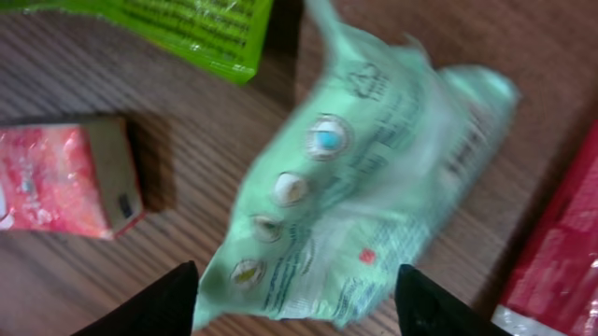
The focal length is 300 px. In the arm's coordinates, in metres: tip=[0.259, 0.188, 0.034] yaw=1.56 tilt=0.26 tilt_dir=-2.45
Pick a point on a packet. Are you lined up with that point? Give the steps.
Packet: pixel (416, 157)
Spot straight below the gripper: (314, 220)
Error right in the image ≈ 0.038 m
Error up in the image ≈ 0.034 m
Image right, in the arm's axes = (cos(yaw), sin(yaw)) = (cos(1.56), sin(1.56)) = (0.011, 1.000)
Image up, in the arm's axes = (-sin(yaw), cos(yaw)) = (-1.000, 0.011)
Move = error right · image right + error up · image up = 0.038 · (0.011, 1.000) + 0.034 · (-1.000, 0.011) = (-0.034, 0.038) m
Goal = tip + move = (0.259, 0.188) + (-0.034, 0.038) = (0.225, 0.226) m
Length of the move = √((-0.034)² + 0.038²) = 0.051 m
Lined up (within 0.02 m)? 0.051 ≥ 0.02, so no
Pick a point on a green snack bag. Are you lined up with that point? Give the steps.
Green snack bag: pixel (210, 31)
Spot straight below the gripper: (314, 220)
Error right in the image ≈ -0.036 m
Error up in the image ≈ 0.078 m
Image right, in the arm's axes = (cos(yaw), sin(yaw)) = (cos(1.56), sin(1.56)) = (0.011, 1.000)
Image up, in the arm's axes = (-sin(yaw), cos(yaw)) = (-1.000, 0.011)
Move = error right · image right + error up · image up = -0.036 · (0.011, 1.000) + 0.078 · (-1.000, 0.011) = (-0.078, -0.035) m
Goal = tip + move = (0.259, 0.188) + (-0.078, -0.035) = (0.181, 0.153) m
Length of the move = √((-0.078)² + (-0.035)²) = 0.085 m
Lined up (within 0.02 m)? 0.085 ≥ 0.02, so no
